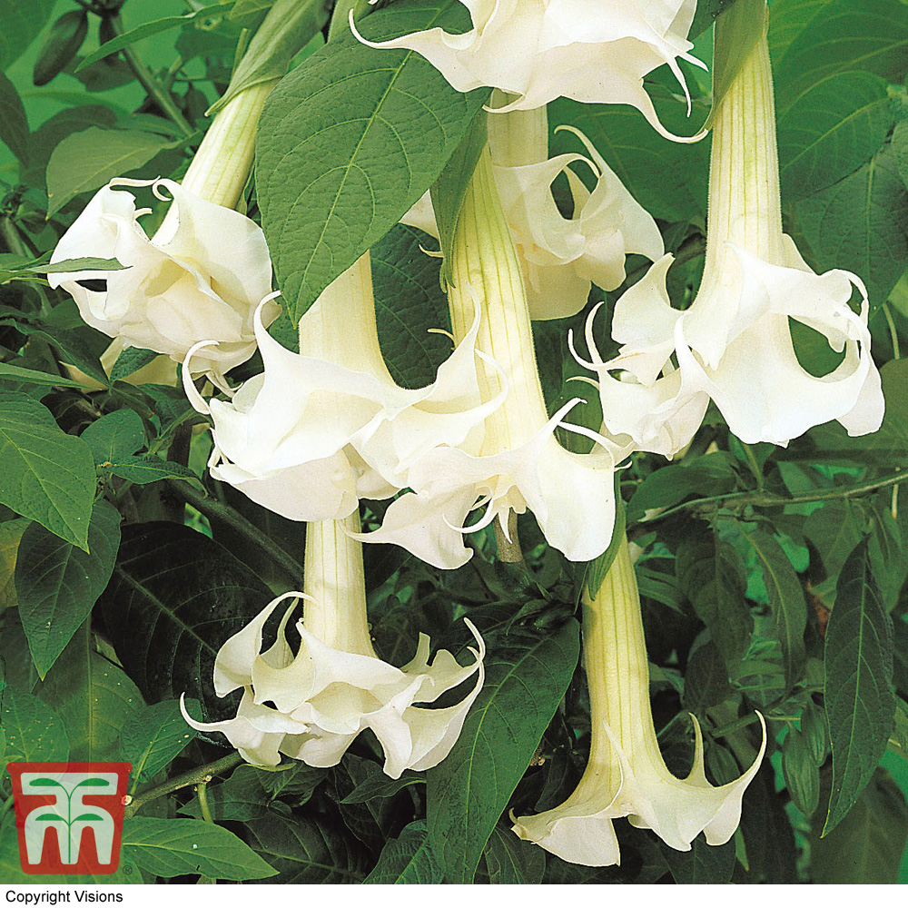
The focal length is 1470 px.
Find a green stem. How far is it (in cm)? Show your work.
Position in the image: (236, 525)
Endpoints: (165, 479), (301, 572)
Size in pixels = √((301 − 165)² + (572 − 479)²) = 165 px
True size ≈ 10.4 cm
Distance from the camera = focal length × true size ÷ size in pixels = 1470 × 10.4 ÷ 165 = 92.7 cm
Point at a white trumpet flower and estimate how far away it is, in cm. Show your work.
Position in the image: (739, 309)
Endpoints: (728, 425), (764, 33)
Size in pixels = √((764 − 728)² + (425 − 33)²) = 394 px
True size ≈ 18.2 cm
Distance from the camera = focal length × true size ÷ size in pixels = 1470 × 18.2 ÷ 394 = 67.9 cm
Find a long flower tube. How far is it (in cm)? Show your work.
Position in the image: (510, 428)
Endpoints: (485, 152), (507, 529)
Size in pixels = √((507 − 485)² + (529 − 152)²) = 378 px
True size ≈ 17.5 cm
Distance from the camera = focal length × true size ÷ size in pixels = 1470 × 17.5 ÷ 378 = 68.1 cm
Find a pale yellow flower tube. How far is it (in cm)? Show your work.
Position in the image: (630, 747)
Endpoints: (619, 859), (622, 540)
Size in pixels = √((622 − 619)² + (859 − 540)²) = 319 px
True size ≈ 17.8 cm
Distance from the camera = focal length × true size ÷ size in pixels = 1470 × 17.8 ÷ 319 = 82.0 cm
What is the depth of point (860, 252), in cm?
88.2
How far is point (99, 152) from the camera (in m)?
1.006
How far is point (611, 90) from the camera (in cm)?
62.6
